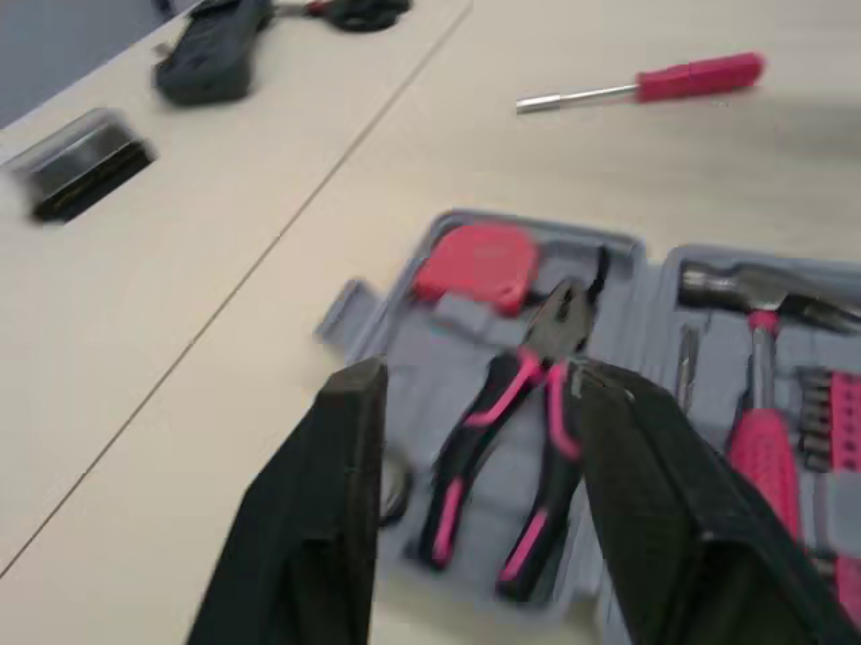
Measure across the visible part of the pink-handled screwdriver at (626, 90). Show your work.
Actual size ≈ 17.6 cm
Endpoints: (517, 110), (763, 67)
Apparent size = √((763 − 517)² + (110 − 67)²) = 250 px
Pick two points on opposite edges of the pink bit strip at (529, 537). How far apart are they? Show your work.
Actual size ≈ 2.8 cm
Endpoints: (505, 581), (545, 511)
Apparent size = √((545 − 505)² + (581 − 511)²) = 81 px
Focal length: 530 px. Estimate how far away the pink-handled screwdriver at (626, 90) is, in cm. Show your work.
Depth = focal length × actual size ÷ apparent size = 530 × 17.6 ÷ 250 = 37.3 cm
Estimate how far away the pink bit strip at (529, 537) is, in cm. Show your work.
Depth = focal length × actual size ÷ apparent size = 530 × 2.8 ÷ 81 = 18.3 cm
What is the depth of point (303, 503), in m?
0.061
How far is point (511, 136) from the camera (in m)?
0.393
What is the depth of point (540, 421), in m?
0.231
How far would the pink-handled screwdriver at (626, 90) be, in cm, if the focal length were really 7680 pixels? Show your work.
Depth = focal length × actual size ÷ apparent size = 7680 × 17.6 ÷ 250 = 540.7 cm
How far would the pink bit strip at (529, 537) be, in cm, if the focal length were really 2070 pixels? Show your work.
Depth = focal length × actual size ÷ apparent size = 2070 × 2.8 ÷ 81 = 71.6 cm
